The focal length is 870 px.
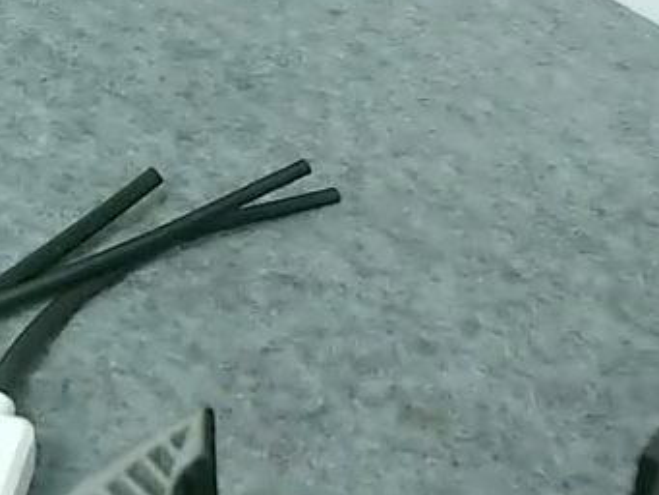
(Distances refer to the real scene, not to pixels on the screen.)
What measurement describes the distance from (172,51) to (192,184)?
0.185 feet

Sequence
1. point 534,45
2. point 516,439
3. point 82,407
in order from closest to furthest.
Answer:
point 82,407 → point 516,439 → point 534,45

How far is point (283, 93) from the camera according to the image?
11.11 inches

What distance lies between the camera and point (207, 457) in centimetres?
11.5

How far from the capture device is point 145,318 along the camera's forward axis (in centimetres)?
21.4

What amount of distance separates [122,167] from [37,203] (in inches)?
1.06

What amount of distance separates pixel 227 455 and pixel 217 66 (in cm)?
13.5

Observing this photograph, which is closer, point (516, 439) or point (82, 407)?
point (82, 407)

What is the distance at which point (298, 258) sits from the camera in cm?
24.1

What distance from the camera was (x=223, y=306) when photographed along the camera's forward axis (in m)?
0.223

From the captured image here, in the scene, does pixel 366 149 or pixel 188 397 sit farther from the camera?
pixel 366 149

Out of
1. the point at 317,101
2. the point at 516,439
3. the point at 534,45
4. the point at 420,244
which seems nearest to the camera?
the point at 516,439

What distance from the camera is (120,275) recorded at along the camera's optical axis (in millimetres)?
219

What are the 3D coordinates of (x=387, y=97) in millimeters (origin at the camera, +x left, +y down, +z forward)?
(-19, -50, 297)

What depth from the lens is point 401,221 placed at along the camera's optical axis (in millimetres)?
262

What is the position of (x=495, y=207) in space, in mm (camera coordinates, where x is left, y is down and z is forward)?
(-52, -12, 278)

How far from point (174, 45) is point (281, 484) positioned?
151 mm

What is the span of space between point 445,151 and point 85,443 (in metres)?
0.153

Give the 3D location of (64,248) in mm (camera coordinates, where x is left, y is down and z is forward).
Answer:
(66, 0, 215)

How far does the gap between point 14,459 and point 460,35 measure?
234 millimetres

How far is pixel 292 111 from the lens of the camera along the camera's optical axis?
279 mm

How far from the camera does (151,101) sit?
10.34 inches

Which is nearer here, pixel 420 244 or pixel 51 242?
pixel 51 242
